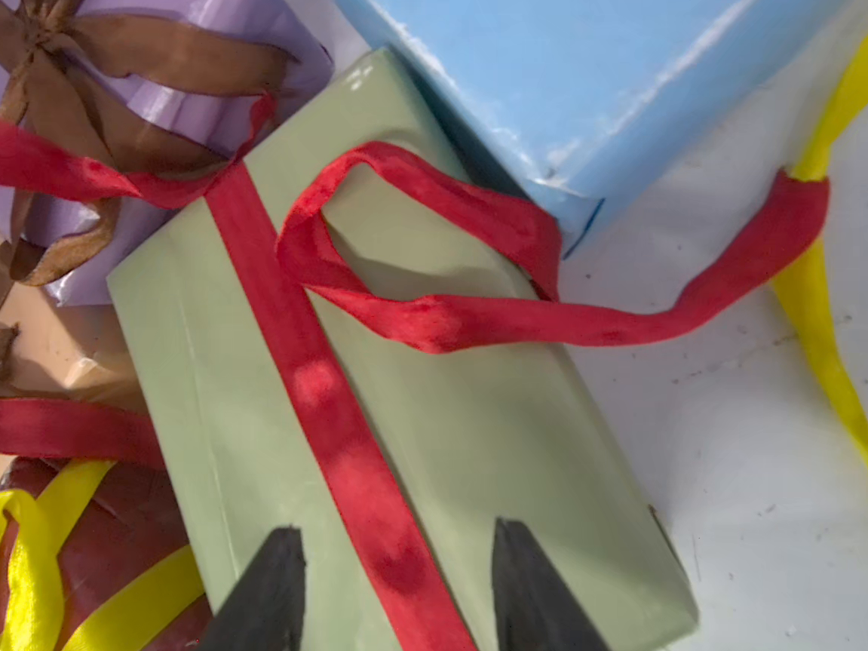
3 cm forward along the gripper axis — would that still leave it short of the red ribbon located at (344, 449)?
Yes.
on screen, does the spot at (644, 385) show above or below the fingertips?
Above.
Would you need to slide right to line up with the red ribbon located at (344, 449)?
No.
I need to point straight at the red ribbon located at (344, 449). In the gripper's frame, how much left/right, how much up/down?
1.5 cm to the left, 2.3 cm down.
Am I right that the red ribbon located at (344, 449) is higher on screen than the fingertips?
Yes.
